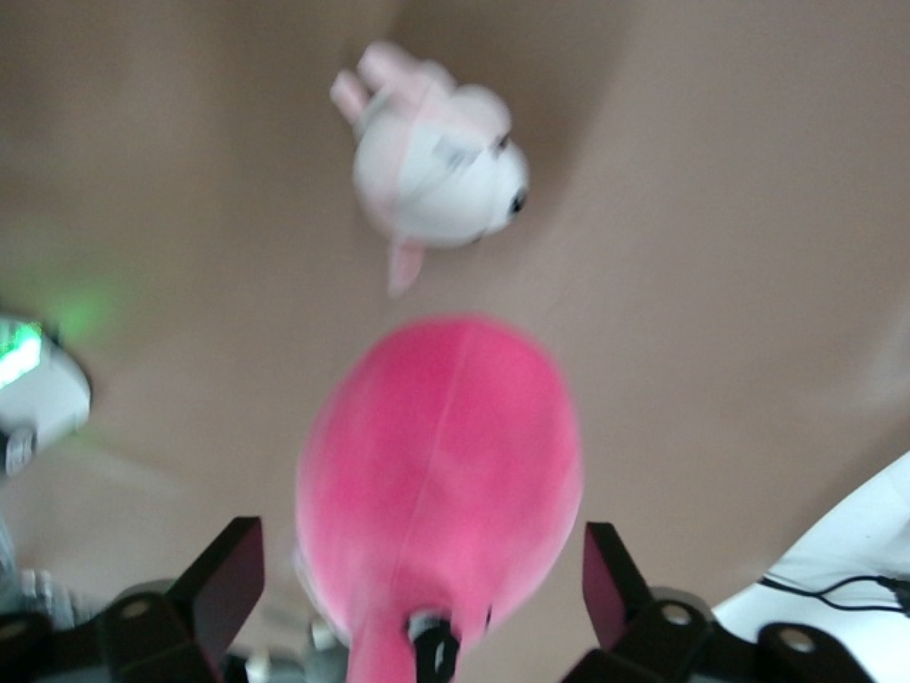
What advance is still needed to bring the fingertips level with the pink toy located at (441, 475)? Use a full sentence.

The forward distance from the fingertips along the gripper's pointing direction to the pink toy located at (441, 475) is 6.9cm.

